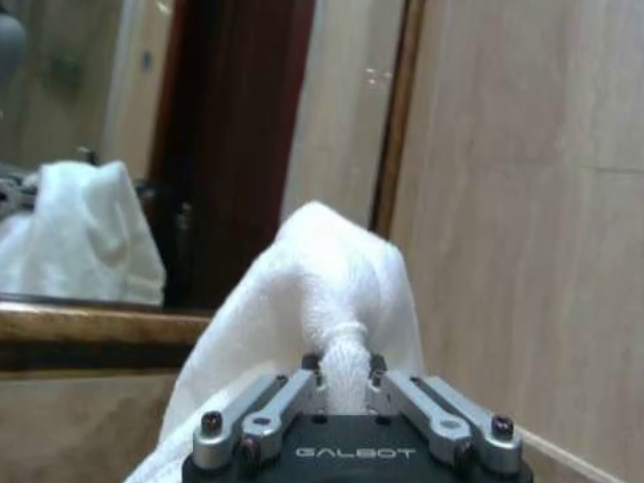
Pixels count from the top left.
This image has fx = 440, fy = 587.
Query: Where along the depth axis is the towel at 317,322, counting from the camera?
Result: 19.3 centimeters, roughly.
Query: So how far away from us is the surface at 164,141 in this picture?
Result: That's 144.9 centimeters.
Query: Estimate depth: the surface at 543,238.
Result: Around 61.5 centimeters.
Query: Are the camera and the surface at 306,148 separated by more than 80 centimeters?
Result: yes
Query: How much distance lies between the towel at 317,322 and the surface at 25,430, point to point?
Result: 31.9 centimeters or so.
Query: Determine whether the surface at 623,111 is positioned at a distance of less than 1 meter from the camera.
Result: yes
